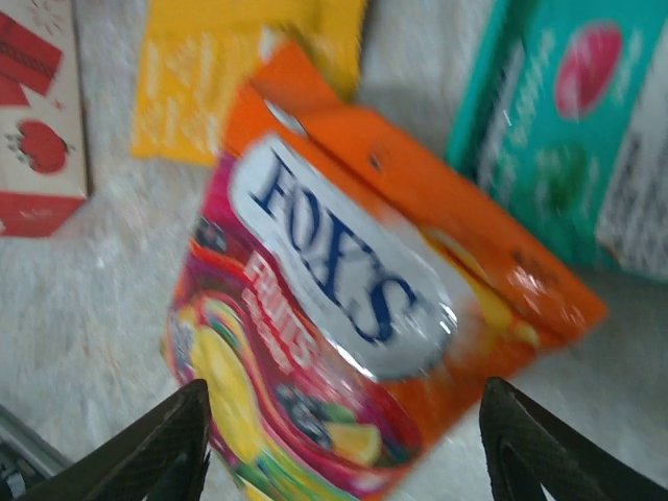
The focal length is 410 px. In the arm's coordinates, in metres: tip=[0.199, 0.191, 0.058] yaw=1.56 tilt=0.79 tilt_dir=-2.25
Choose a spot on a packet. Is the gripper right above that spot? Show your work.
Packet: pixel (356, 289)
Spot straight below the gripper: (382, 384)
Error right in the picture ≈ -0.007 m
Error up in the picture ≈ 0.024 m
Picture right, in the arm's axes = (cos(yaw), sin(yaw)) = (cos(1.56), sin(1.56)) = (0.011, 1.000)
Picture up, in the arm's axes = (-sin(yaw), cos(yaw)) = (-1.000, 0.011)
Move = error right * picture right + error up * picture up = -0.007 * (0.011, 1.000) + 0.024 * (-1.000, 0.011) = (-0.024, -0.007) m
Goal = tip + move = (0.199, 0.191) + (-0.024, -0.007) = (0.175, 0.184) m
Distance to move = sqrt((-0.024)^2 + (-0.007)^2) = 0.025 m
Lined up (within 0.02 m)? 0.025 >= 0.02, so no
